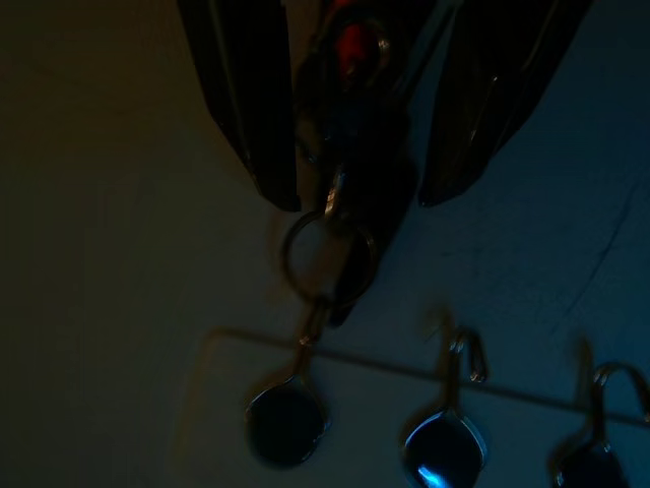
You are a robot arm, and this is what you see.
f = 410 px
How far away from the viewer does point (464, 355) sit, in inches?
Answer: 4.5 in
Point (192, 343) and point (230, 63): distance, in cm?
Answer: 8.3 cm
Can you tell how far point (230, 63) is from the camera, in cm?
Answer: 6.8 cm
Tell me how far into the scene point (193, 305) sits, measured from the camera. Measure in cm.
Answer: 12.0 cm
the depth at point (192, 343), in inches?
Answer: 4.7 in
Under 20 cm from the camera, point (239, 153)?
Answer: yes
